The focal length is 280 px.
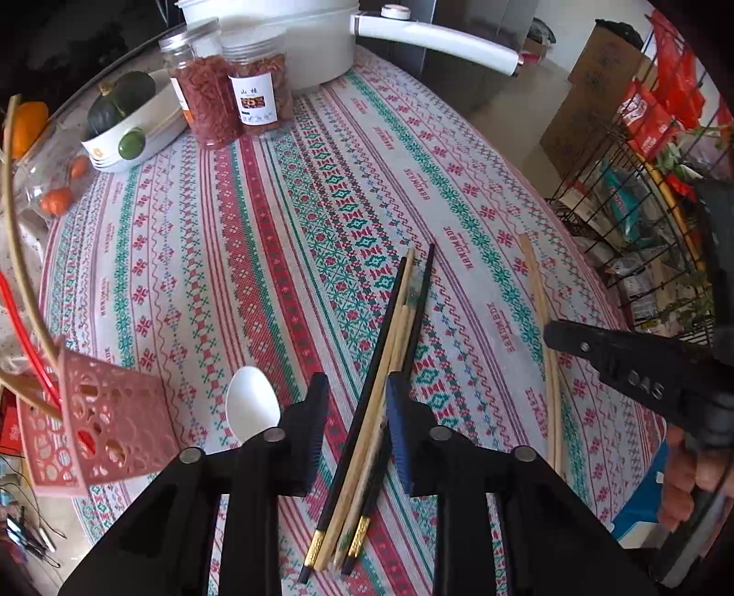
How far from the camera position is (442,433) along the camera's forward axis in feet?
0.252

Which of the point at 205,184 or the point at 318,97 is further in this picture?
the point at 318,97

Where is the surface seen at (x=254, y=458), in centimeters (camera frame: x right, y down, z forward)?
(-2.8, 4.1, 6.5)

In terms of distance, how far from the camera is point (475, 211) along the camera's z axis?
0.743 feet

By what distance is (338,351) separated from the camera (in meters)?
0.183

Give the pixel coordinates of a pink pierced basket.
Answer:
[106,417]

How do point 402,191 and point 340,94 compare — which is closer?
point 402,191

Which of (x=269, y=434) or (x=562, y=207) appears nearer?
(x=269, y=434)

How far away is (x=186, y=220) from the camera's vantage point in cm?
21.3

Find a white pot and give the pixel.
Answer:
(294, 41)

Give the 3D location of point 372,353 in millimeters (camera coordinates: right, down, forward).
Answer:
(9, 29, 184)

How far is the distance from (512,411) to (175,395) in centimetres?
24.3

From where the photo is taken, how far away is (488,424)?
16.7 cm

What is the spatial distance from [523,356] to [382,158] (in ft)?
0.709

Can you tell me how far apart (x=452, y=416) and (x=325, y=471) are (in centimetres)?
9.0

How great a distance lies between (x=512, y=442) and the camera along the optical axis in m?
0.161

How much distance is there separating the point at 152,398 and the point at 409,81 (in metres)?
0.470

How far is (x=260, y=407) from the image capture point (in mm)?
158

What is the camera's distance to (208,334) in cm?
18.2

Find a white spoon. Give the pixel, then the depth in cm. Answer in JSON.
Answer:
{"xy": [253, 403], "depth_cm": 15.7}
